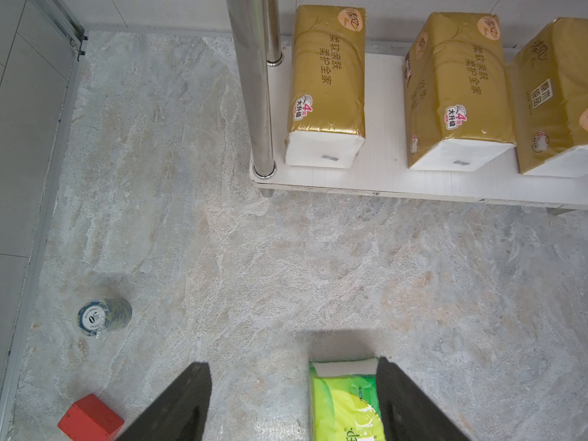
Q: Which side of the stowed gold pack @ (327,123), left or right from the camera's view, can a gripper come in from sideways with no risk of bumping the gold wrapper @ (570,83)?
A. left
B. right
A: A
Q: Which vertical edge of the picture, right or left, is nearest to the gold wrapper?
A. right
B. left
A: A
